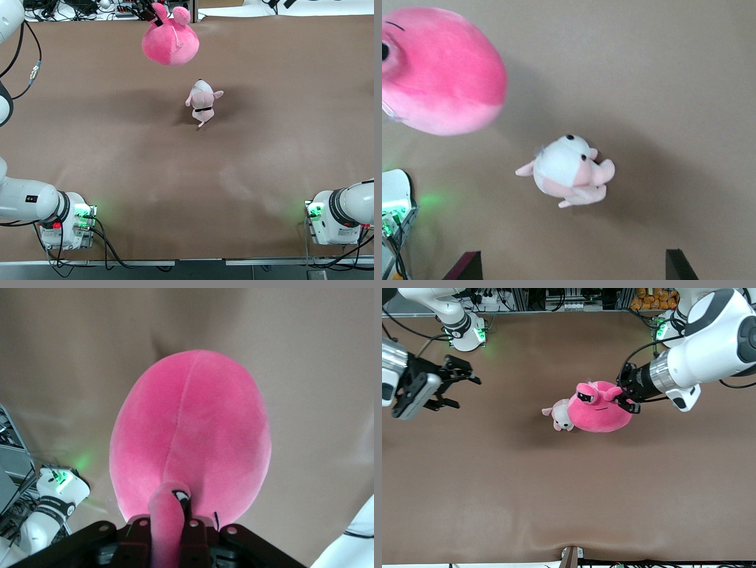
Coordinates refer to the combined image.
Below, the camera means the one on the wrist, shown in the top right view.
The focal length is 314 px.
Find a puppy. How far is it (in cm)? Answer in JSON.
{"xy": [568, 170], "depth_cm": 52.6}
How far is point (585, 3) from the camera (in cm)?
70.6
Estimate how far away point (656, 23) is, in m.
0.623
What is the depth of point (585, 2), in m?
0.704
